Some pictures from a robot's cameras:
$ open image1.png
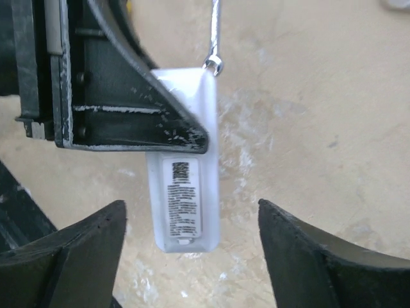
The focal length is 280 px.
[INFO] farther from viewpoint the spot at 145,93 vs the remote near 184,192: remote near 184,192
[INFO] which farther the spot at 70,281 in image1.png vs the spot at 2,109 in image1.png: spot at 2,109 in image1.png
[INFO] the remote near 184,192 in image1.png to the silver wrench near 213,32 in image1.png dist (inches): 9.8
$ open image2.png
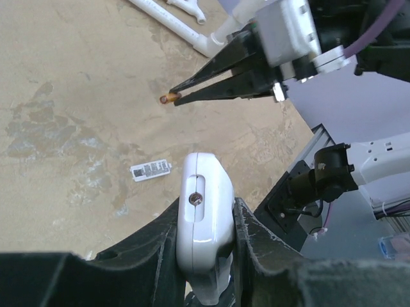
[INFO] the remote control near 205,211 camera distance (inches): 3.9
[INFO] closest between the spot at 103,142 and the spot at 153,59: spot at 103,142
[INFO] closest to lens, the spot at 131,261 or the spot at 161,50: spot at 131,261
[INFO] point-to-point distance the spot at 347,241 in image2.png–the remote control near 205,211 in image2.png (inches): 25.6
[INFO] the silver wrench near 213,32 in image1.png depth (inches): 13.9
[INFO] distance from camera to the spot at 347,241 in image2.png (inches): 24.5
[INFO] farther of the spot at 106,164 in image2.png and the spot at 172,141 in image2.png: spot at 172,141 in image2.png
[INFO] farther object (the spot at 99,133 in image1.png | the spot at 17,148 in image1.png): spot at 17,148 in image1.png
